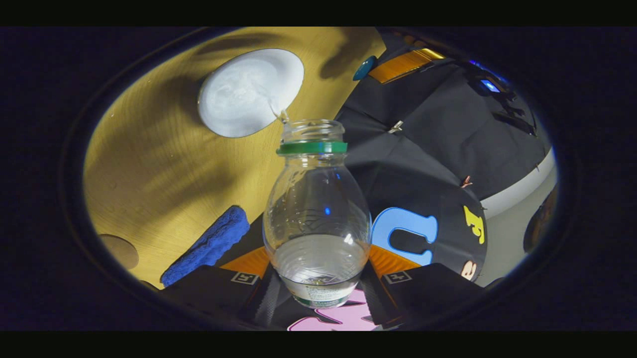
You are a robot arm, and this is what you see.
Determine the distance from the surface at (x=184, y=212) to the surface at (x=314, y=138). Answer: 27 cm
Say the depth of the bottle at (x=316, y=218). Answer: 8 cm
Which sits in front relative to the camera, the surface at (x=314, y=138) or the surface at (x=420, y=179)? Answer: The surface at (x=314, y=138)
Please compare the surface at (x=337, y=125) and the surface at (x=191, y=235) and say which is nearer to the camera. Answer: The surface at (x=337, y=125)
Work out how far the surface at (x=408, y=89) is from the camera's viewpoint. Answer: 71 cm
Could you estimate how far the surface at (x=228, y=231) is from the camera? Answer: 35 cm
Please give distance of the surface at (x=420, y=179) from the bottle at (x=316, y=218). Answer: 61 cm
